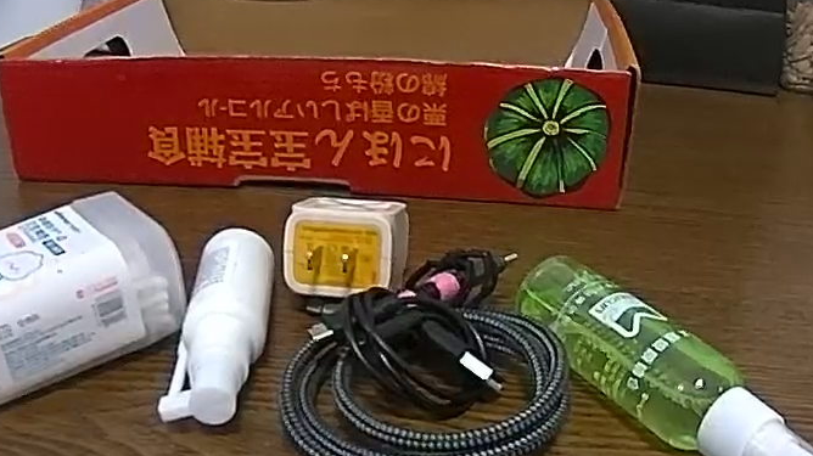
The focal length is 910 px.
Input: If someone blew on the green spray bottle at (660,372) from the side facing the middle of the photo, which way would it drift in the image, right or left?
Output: Right
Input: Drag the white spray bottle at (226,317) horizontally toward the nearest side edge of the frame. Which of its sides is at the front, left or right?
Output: Left
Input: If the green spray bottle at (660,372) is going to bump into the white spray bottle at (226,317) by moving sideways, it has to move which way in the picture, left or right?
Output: Left
